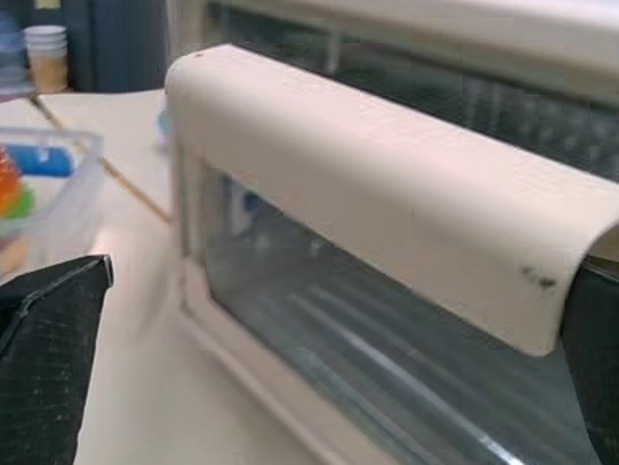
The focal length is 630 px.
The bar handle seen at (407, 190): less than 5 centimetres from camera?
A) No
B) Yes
A)

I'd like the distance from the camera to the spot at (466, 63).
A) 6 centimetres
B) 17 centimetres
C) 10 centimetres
B)

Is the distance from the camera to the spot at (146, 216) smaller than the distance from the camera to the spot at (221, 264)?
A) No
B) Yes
A)

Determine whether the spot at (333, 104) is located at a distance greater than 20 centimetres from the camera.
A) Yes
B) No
B)

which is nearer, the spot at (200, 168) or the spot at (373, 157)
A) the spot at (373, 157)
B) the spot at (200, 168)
A)

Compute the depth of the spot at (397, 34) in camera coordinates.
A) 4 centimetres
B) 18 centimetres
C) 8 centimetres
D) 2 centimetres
B)

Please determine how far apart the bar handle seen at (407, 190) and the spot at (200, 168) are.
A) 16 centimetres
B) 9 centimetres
A)

